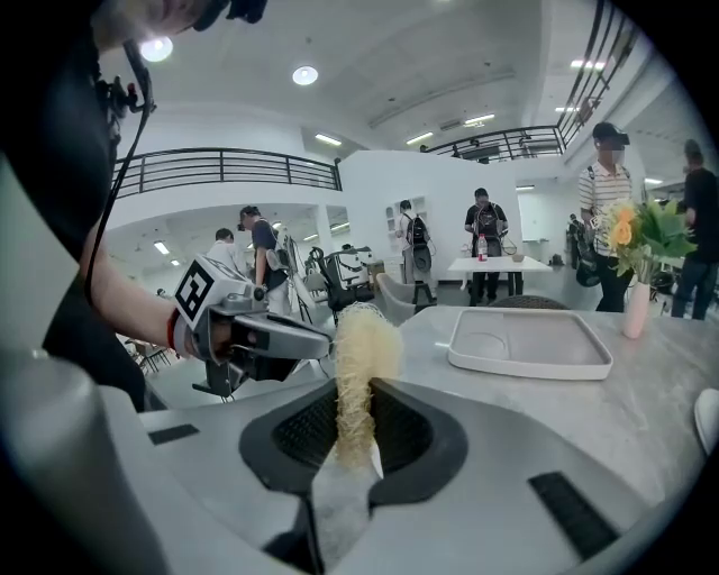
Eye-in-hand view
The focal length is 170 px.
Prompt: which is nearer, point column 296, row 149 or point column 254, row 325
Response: Pretty sure it's point column 254, row 325.

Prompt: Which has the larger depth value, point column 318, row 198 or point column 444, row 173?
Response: Point column 318, row 198, it's more distant.

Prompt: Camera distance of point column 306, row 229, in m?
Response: 4.07 m from the camera.

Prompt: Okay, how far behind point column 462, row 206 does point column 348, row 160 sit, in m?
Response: My estimate is 1.07 m.

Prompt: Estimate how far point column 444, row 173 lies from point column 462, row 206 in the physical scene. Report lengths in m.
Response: About 0.77 m apart.

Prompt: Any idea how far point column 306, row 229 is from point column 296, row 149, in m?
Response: That's roughly 2.09 m.

